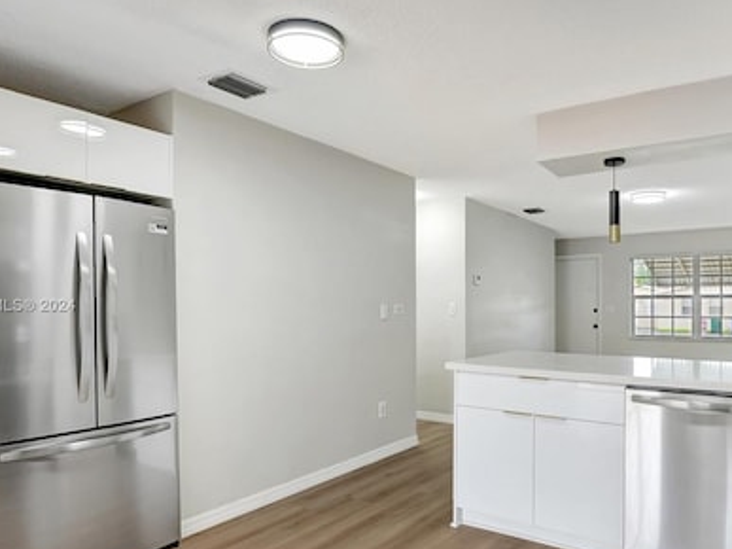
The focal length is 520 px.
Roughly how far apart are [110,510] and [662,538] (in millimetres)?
2548

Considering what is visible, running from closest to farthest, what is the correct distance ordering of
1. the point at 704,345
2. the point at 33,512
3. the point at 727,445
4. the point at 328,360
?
1. the point at 727,445
2. the point at 33,512
3. the point at 328,360
4. the point at 704,345

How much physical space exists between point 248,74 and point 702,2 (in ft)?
6.74

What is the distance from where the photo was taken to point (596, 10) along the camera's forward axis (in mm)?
1993

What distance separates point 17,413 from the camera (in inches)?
92.8

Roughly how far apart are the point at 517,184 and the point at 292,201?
7.47 feet

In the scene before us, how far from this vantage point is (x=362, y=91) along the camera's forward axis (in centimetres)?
292

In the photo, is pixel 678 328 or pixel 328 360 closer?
pixel 328 360

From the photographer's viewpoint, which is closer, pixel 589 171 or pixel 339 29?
pixel 339 29

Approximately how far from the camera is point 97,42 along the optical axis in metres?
2.55

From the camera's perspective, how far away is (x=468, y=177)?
461cm

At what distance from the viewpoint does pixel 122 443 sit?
8.61ft

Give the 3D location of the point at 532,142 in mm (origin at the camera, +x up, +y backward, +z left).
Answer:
(917, -3597, -1185)

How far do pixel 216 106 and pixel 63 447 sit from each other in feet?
6.37

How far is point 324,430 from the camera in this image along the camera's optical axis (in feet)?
12.3

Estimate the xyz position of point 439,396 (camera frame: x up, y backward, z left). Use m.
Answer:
(-1.34, -5.59, -0.83)

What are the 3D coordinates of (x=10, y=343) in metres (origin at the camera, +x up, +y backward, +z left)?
(-0.29, -2.36, 1.43)

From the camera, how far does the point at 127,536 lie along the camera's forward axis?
2598 mm

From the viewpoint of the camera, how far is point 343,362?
3954 mm

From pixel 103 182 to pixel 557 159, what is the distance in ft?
8.14

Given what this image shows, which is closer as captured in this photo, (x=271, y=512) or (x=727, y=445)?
(x=727, y=445)

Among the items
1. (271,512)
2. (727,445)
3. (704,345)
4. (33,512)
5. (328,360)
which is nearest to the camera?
(727,445)

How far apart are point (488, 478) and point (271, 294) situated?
5.76 ft
